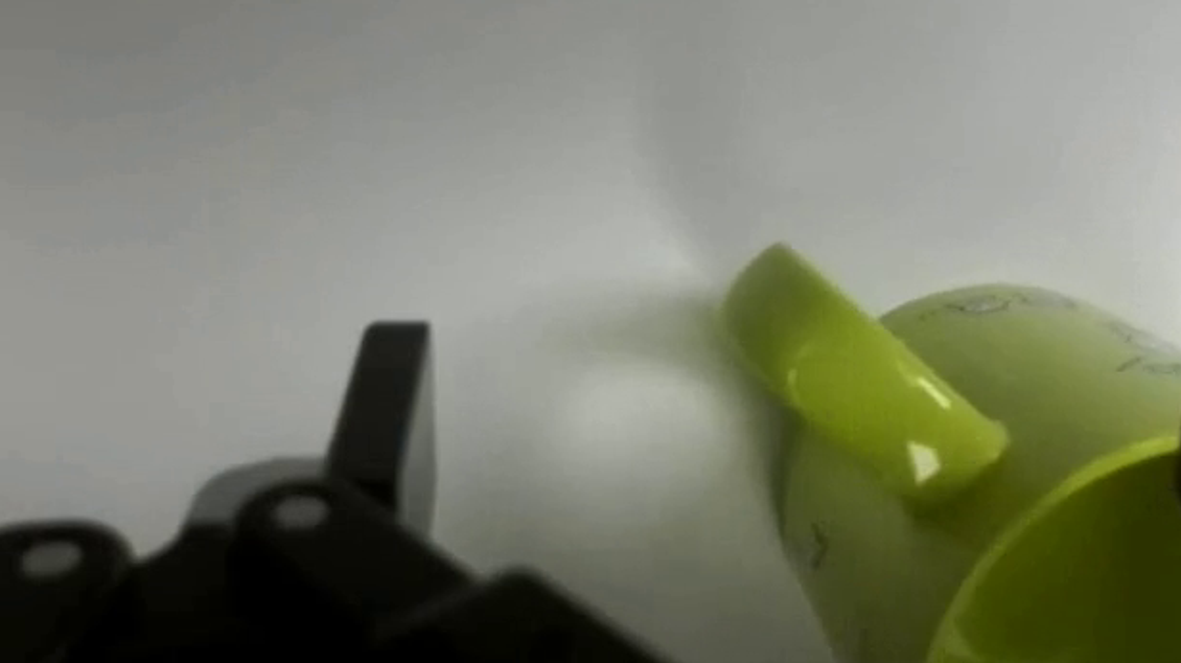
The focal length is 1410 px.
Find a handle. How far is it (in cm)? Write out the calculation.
Pixel: (848, 378)
Edge pixels: (814, 430), (894, 337)
Apparent span = √((894 - 814)² + (430 - 337)²) = 123 px
Physical span ≈ 1.9 cm
Depth = focal length · physical span / apparent span = 1410 · 1.9 / 123 = 21.8 cm
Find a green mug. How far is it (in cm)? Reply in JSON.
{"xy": [994, 388], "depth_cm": 22.5}
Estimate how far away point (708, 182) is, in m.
0.27
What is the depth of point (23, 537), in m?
0.11
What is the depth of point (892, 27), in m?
0.26
